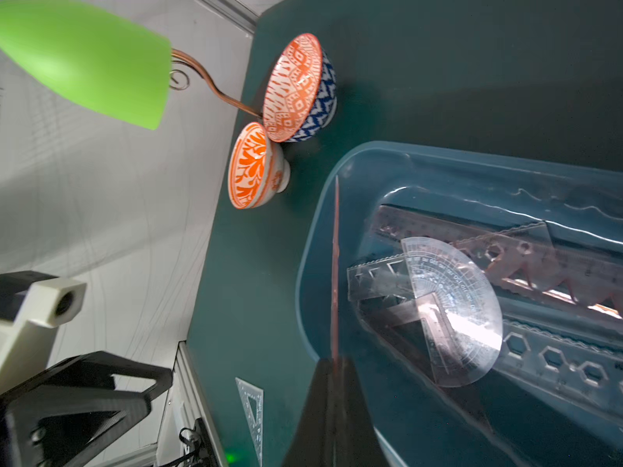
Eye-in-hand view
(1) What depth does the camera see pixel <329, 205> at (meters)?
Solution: approx. 0.224 meters
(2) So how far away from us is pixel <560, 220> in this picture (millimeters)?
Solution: approx. 146 millimeters
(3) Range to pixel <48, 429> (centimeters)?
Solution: approx. 18.8 centimeters
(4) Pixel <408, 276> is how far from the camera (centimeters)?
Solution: approx. 20.9 centimeters
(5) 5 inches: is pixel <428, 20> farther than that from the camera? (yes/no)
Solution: yes
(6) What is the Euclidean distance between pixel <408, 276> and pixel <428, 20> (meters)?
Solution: approx. 0.230 meters
